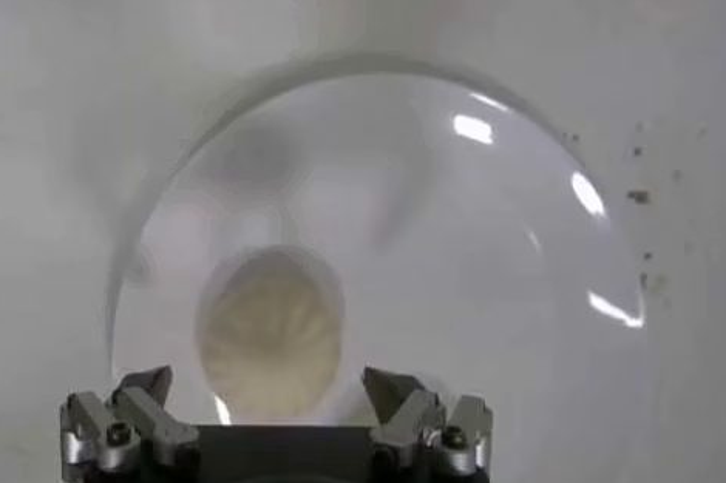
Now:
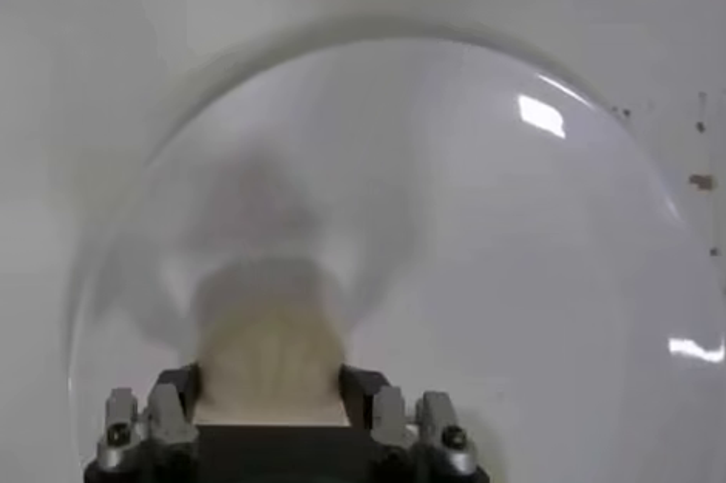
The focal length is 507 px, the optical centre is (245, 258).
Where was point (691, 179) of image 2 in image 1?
[629, 194]
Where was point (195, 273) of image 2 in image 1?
[219, 256]
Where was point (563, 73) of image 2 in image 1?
[524, 104]
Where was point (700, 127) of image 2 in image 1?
[637, 152]
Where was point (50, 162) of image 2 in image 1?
[106, 163]
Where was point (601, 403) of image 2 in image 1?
[550, 376]
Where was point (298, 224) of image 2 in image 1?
[304, 220]
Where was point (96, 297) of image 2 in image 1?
[141, 271]
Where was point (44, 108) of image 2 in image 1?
[102, 120]
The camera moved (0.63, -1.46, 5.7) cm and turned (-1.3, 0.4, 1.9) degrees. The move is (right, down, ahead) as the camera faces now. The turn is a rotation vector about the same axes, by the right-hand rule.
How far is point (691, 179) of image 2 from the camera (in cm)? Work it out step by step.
Same point in image 1: (629, 194)
Lens distortion: small
Corrected for the turn = (629, 194) rotated by (1.3, -0.4, -1.9) degrees = (622, 170)
Shift in x = 622 - 691 = -69 px
Pixels from centre = 622 - 245 = 377 px
Depth = (focal length * move right - pixels from centre * move ahead) / shift = (507 * 0.63 - 377 * 5.7) / (-69) = (319.41 - 2148.9) / (-69) = -1829.49 / (-69) = 26.5 cm
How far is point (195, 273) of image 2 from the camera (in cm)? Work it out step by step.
Same point in image 1: (219, 256)
Lens distortion: small
Corrected for the turn = (219, 256) rotated by (1.3, -0.4, -1.9) degrees = (215, 245)
Shift in y = 245 - 273 = -28 px
Pixels from centre = 245 - 258 = -13 px
Depth = (focal length * move down - pixels from centre * move ahead) / shift = (507 * (-1.46) - (-13) * 5.7) / (-28) = (-740.22 - (-74.1)) / (-28) = -666.12 / (-28) = 23.8 cm
